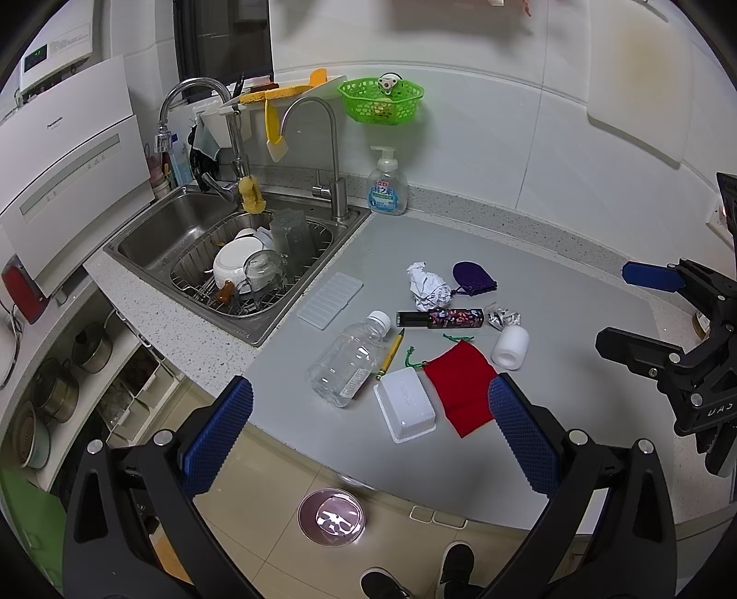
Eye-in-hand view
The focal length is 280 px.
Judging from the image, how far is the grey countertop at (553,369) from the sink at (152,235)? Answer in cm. 111.5 centimetres
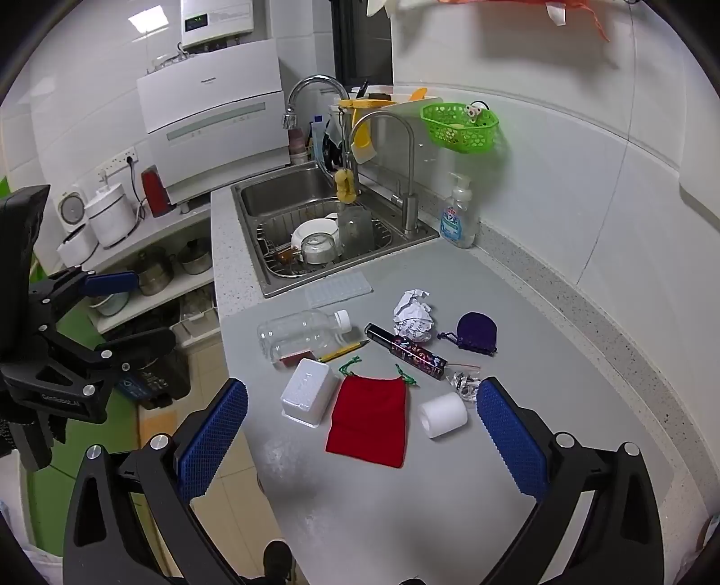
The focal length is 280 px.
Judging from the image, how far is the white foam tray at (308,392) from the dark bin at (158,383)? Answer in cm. 123.0 centimetres
